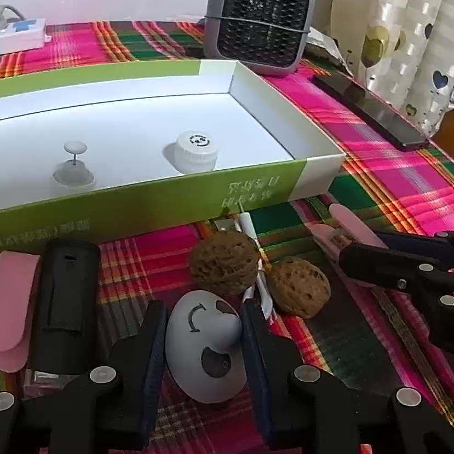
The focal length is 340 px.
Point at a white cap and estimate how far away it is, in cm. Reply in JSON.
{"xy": [194, 147], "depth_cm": 20.2}
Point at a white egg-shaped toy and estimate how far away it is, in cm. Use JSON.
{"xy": [203, 334], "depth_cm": 10.9}
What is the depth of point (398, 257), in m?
0.14
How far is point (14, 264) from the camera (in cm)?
12.1
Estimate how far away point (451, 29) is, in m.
0.57
